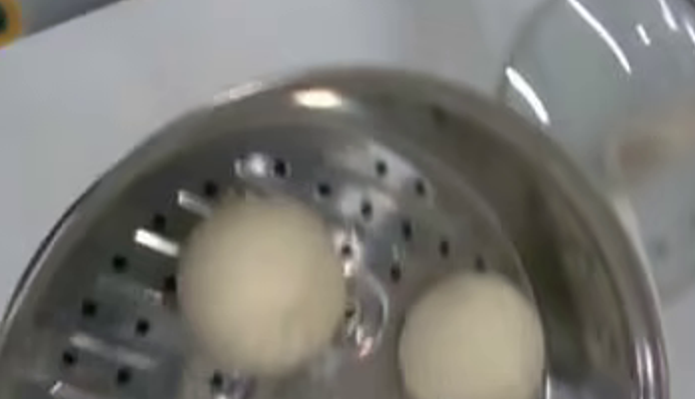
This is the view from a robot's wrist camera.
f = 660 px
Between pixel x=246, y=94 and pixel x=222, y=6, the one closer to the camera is pixel x=246, y=94.
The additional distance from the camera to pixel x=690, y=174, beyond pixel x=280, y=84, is 16 inches.
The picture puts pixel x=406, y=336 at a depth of 13 inches.
